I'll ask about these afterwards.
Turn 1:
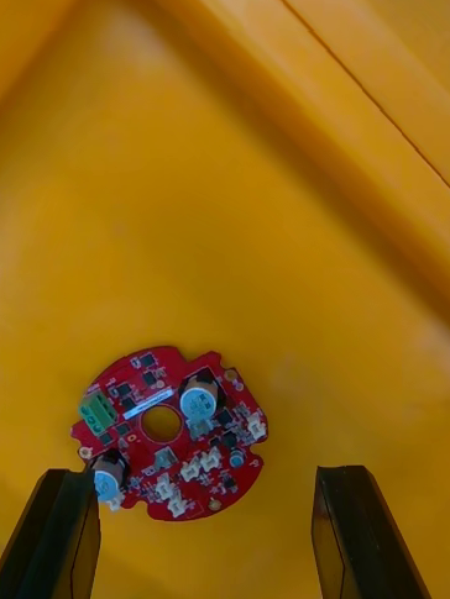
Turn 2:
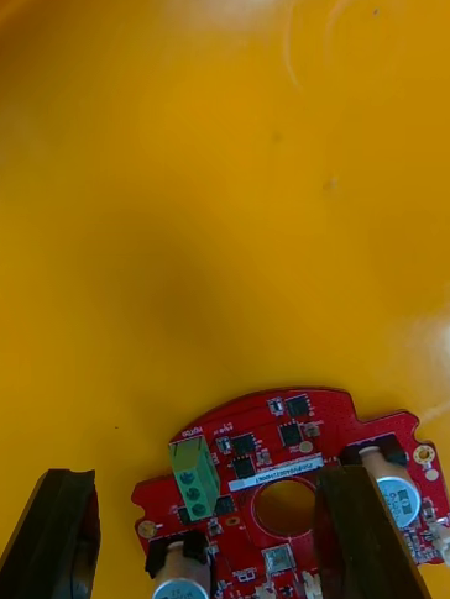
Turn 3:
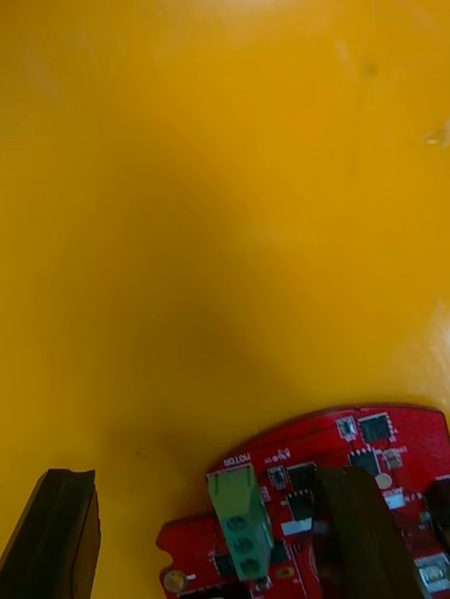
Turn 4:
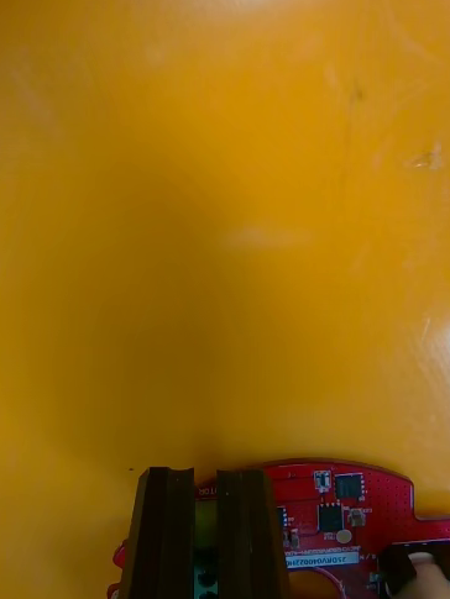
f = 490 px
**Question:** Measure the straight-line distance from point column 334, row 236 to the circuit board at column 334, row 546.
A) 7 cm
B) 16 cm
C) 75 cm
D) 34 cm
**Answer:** A

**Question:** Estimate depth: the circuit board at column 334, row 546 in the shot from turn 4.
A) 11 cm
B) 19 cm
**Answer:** A

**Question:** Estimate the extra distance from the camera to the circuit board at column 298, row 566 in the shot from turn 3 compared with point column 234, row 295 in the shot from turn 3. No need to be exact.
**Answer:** 2 cm

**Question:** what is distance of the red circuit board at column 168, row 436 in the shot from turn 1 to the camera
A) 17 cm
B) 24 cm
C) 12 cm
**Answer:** B

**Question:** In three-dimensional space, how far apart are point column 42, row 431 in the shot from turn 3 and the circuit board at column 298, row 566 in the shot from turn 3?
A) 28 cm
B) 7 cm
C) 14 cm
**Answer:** B

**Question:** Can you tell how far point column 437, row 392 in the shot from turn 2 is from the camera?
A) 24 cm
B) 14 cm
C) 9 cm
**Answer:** B

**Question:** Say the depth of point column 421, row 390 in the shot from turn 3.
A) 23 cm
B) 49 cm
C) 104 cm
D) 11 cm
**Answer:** D

